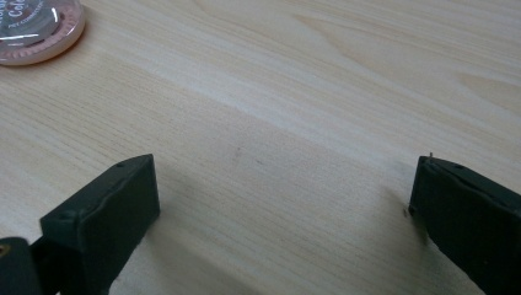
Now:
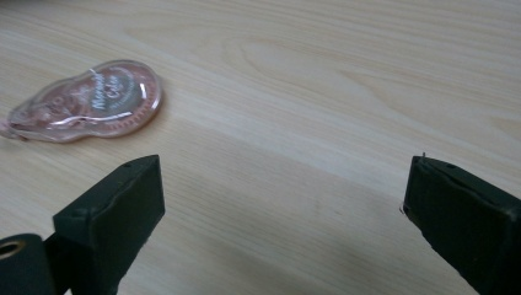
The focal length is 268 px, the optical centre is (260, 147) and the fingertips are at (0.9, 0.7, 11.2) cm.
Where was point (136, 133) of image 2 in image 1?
[44, 63]
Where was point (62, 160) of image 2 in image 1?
out of view
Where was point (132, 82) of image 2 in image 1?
[41, 2]
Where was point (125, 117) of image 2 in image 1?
[34, 44]
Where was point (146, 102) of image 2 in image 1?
[63, 31]
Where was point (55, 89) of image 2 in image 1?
out of view
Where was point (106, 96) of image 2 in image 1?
[6, 14]
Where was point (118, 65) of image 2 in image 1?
out of view
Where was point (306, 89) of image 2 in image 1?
[252, 31]
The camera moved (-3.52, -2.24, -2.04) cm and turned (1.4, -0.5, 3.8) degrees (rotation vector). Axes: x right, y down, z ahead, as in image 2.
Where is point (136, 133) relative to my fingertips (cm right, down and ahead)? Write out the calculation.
Match in image 1: (44, 63)
Lens distortion: small
With the camera's turn undone = (44, 63) rotated by (-1.4, 0.5, -3.8) degrees = (44, 85)
Parallax in x = 44 - 136 = -92 px
Pixels from centre = 44 - 260 = -216 px
Depth = (focal length · move right - pixels from centre · move ahead) / parallax = (268 · (-3.52) - (-216) · (-2.04)) / (-92) = (-943.36 - 440.64) / (-92) = -1384 / (-92) = 15.0 cm
Right of the camera = (x - centre x) · depth / focal length = (136 - 260) · 15.0 / 268 = -6.9 cm
Down from the camera = (y - centre y) · depth / focal length = (133 - 147) · 15.0 / 268 = -0.8 cm
From the fingertips = (right, down, depth) - fingertips = (-6.9, -0.8, 15.0) - (0.9, 0.7, 11.2) = (-7.8, -1.5, 3.8) cm
If I closed now, would that point be between the fingertips? no
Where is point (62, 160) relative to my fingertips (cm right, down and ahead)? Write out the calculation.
Match in image 1: out of view, so can't triangulate
Estimated depth ≈ 14.6 cm
Right of the camera = (x - centre x) · depth / focal length = (62 - 260) · 14.6 / 268 = -10.8 cm
Down from the camera = (y - centre y) · depth / focal length = (160 - 147) · 14.6 / 268 = 0.7 cm
From the fingertips = (right, down, depth) - fingertips = (-10.8, 0.7, 14.6) - (0.9, 0.7, 11.2) = (-11.7, 0.0, 3.4) cm
If I closed now, would that point be between the fingertips? no
